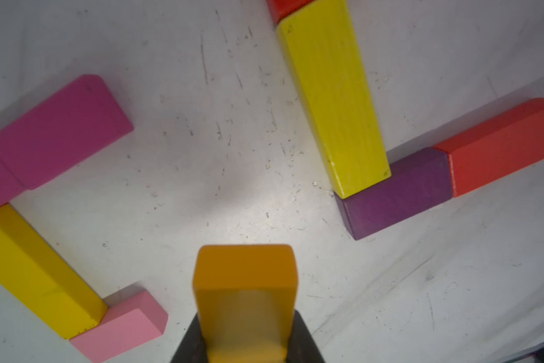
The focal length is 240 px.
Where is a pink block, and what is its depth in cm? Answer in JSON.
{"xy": [78, 119], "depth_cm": 10.8}
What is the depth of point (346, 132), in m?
0.117
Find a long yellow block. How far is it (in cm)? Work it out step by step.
Location: (316, 32)
Endpoints: (302, 103), (367, 85)
Size in the image = sqrt((367 - 302)^2 + (103 - 85)^2) = 67 px
Physical size ≈ 3.0 cm
Distance from the camera = focal length * physical size / size in the image = 240 * 3.0 / 67 = 10.7 cm
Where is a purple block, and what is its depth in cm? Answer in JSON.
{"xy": [418, 186], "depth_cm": 12.9}
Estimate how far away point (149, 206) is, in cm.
14.1
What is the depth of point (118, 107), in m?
0.110
